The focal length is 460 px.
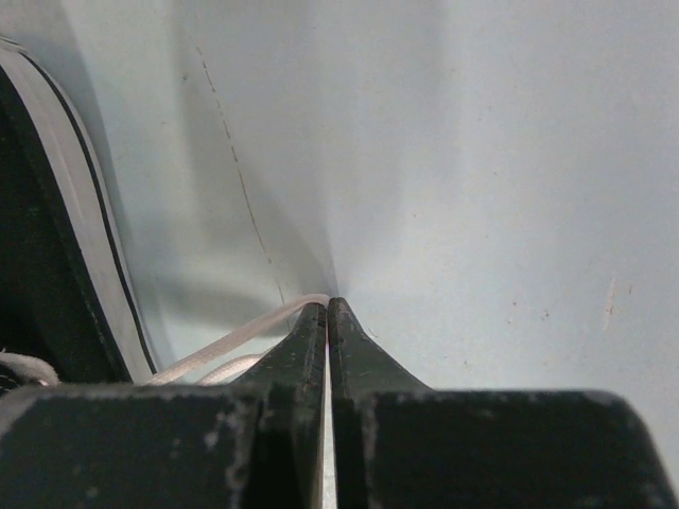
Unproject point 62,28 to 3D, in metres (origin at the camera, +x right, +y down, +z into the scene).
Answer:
(-0.078, -0.063, 0.125)

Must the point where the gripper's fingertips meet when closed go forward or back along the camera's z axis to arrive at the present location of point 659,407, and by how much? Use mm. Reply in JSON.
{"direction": "forward", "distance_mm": 27}

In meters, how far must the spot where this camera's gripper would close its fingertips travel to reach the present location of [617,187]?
0.104

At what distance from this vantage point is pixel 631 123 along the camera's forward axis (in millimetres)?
146

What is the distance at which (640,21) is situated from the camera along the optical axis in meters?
0.138

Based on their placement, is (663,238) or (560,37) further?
(663,238)

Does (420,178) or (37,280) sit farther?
(420,178)

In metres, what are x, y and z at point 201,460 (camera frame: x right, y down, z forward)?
(-0.010, 0.014, 0.031)

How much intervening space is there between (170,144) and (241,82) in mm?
28

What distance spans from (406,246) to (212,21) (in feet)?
0.291

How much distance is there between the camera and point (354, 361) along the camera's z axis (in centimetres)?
9.3

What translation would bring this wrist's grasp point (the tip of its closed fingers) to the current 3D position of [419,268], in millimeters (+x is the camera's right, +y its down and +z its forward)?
(31, -13, 4)

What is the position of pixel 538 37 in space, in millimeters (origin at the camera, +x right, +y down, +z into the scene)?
(59, -65, 136)

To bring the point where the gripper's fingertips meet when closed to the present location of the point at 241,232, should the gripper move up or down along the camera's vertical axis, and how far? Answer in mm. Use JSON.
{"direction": "up", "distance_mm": 25}

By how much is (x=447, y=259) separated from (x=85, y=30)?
12.8 cm

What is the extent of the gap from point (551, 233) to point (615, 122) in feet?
0.130

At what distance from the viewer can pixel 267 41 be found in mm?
130

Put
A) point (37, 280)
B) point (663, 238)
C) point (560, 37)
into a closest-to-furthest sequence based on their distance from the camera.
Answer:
point (37, 280) < point (560, 37) < point (663, 238)

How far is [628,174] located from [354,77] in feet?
0.312

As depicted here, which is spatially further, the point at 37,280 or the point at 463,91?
the point at 463,91

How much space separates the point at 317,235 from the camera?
0.147 metres

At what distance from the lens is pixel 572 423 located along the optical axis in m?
0.033

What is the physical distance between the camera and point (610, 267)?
159mm

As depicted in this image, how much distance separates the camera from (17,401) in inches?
1.37

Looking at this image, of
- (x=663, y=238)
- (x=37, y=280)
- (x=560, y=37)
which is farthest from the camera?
(x=663, y=238)

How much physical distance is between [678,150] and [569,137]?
0.038m

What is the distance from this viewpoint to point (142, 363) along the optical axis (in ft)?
0.455
